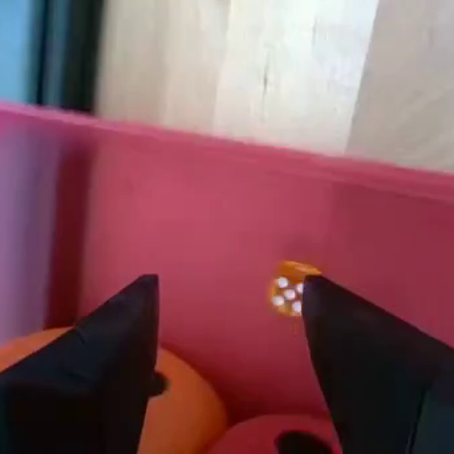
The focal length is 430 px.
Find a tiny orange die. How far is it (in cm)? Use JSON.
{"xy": [288, 291], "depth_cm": 14.9}
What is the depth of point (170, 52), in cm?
16.0
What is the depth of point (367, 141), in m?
0.133
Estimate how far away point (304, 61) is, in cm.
13.8
